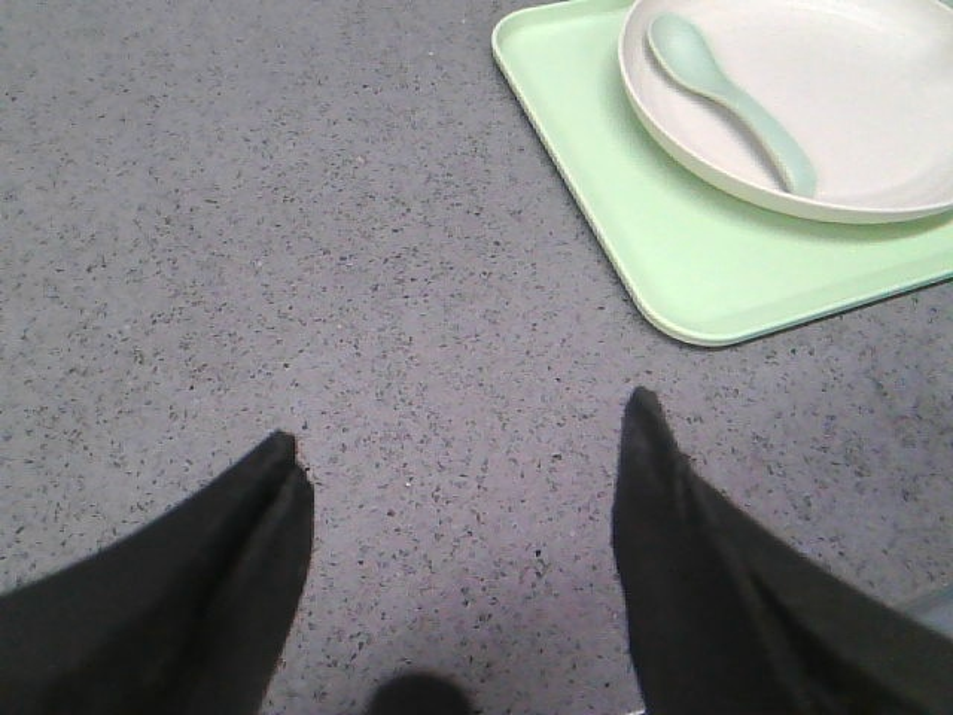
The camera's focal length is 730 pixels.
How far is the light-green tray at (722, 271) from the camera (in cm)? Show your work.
Real size ≈ 23.4 cm
Edges: (501, 69), (856, 306)
Size in pixels = sqrt((856 - 501)^2 + (306 - 69)^2) = 427 px
Distance from the camera = focal length * real size / size in pixels = 730 * 23.4 / 427 = 40.0 cm
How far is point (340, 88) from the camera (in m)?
0.438
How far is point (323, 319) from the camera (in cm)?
34.2
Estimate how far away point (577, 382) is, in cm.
32.6
